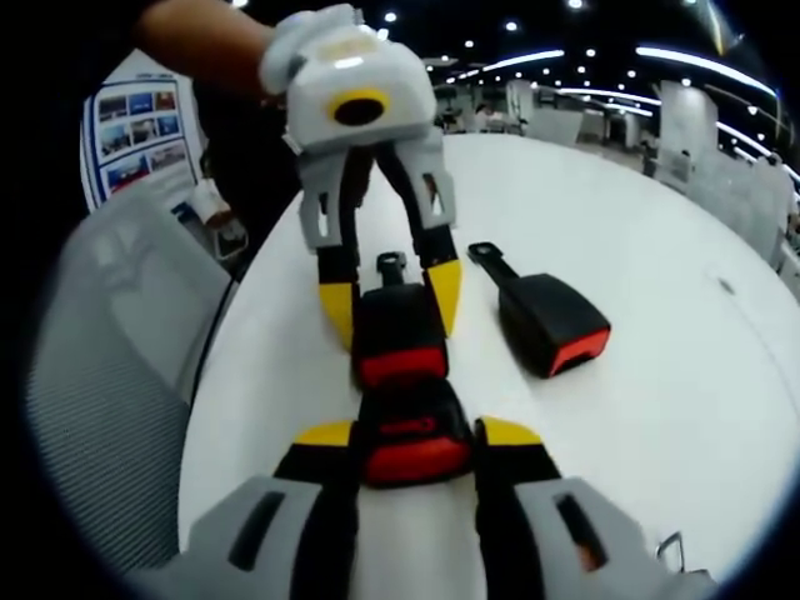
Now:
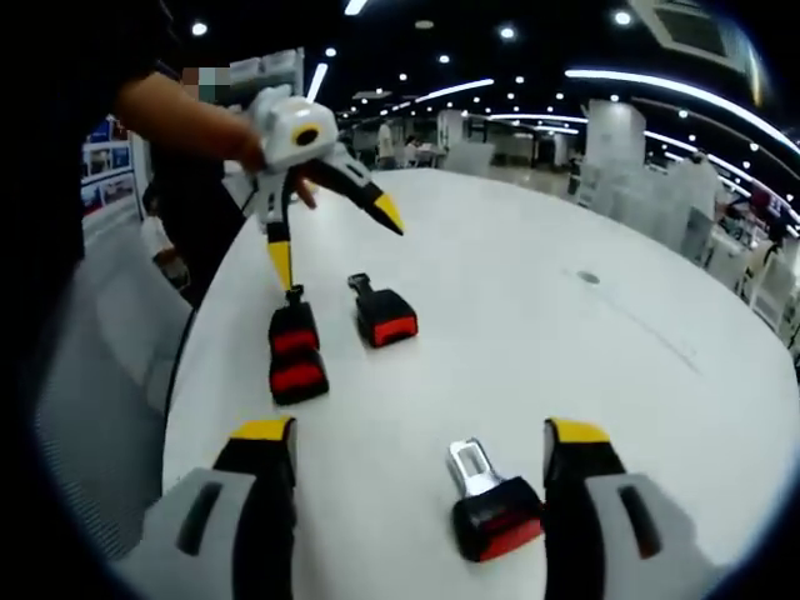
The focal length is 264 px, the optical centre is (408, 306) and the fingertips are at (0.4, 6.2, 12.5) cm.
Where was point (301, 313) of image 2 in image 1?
[416, 312]
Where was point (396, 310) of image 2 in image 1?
[581, 317]
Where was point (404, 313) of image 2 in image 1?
[596, 323]
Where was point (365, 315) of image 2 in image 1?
[528, 320]
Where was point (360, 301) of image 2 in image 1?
[513, 293]
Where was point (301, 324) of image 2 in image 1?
[419, 337]
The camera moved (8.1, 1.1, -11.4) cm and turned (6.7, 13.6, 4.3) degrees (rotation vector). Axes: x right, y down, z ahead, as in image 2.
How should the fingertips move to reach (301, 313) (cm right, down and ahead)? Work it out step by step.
Match in image 1: (416, 312)
Lens distortion: too large to triangulate
Depth by eye ~ 26.7 cm
Right of the camera ~ -11.4 cm
Down from the camera ~ 0.7 cm
From the fingertips = (right, down, depth) - fingertips = (-11.4, 0.7, 26.7) - (0.4, 6.2, 12.5) = (-11.8, -5.5, 14.2) cm
Between the fingers? no
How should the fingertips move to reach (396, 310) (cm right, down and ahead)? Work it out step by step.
Match in image 1: (581, 317)
Lens distortion: too large to triangulate
Depth by eye ~ 25.9 cm
Right of the camera = (x - centre x) * depth / focal length = (396 - 408) * 25.9 / 264 = -1.2 cm
Down from the camera = (y - centre y) * depth / focal length = (310 - 306) * 25.9 / 264 = 0.4 cm
From the fingertips = (right, down, depth) - fingertips = (-1.2, 0.4, 25.9) - (0.4, 6.2, 12.5) = (-1.6, -5.8, 13.4) cm
Between the fingers? no
